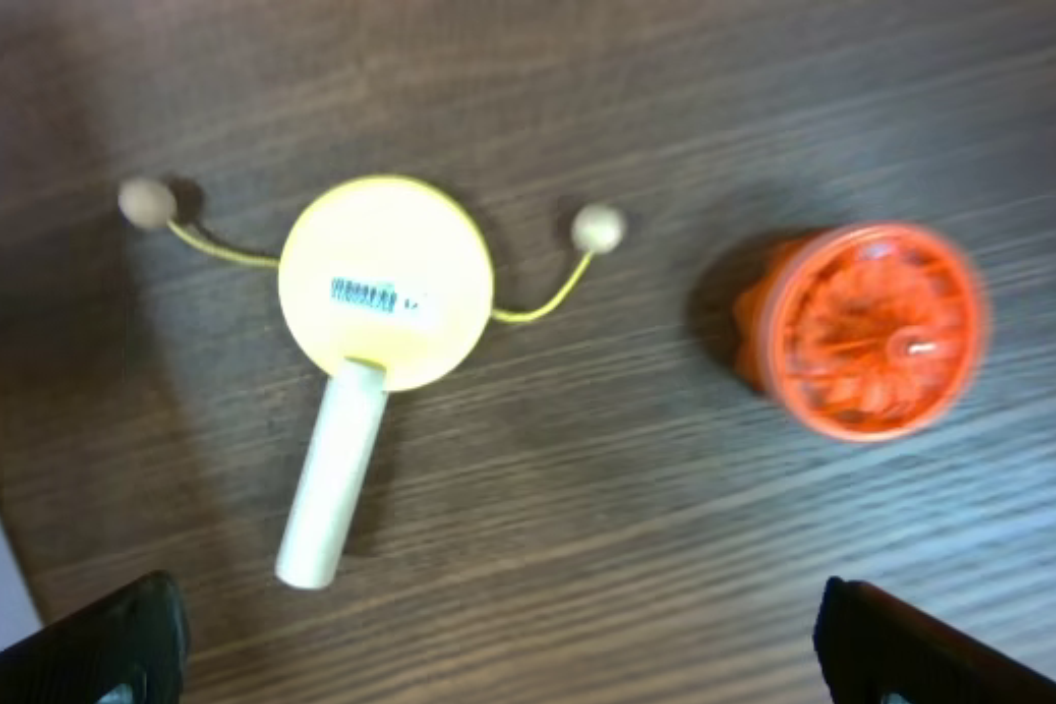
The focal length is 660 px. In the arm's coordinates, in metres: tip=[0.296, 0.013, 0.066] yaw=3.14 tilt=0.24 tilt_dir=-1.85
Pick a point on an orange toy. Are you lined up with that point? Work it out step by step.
Orange toy: pixel (861, 316)
Going straight down, the gripper lands at: (499, 436)
Error right in the picture ≈ 0.080 m
Error up in the picture ≈ 0.034 m
Picture right, in the arm's axes = (cos(yaw), sin(yaw)) = (cos(3.14), sin(3.14)) = (-1.000, 0.002)
Picture up, in the arm's axes = (-sin(yaw), cos(yaw)) = (-0.002, -1.000)
Move = error right × picture right + error up × picture up = 0.080 × (-1.000, 0.002) + 0.034 × (-0.002, -1.000) = (-0.080, -0.034) m
New position = tip + move = (0.296, 0.013) + (-0.080, -0.034) = (0.216, -0.021) m
Length of the move = √((-0.080)² + (-0.034)²) = 0.087 m
Lined up (within 0.02 m)? 0.087 ≥ 0.02, so no
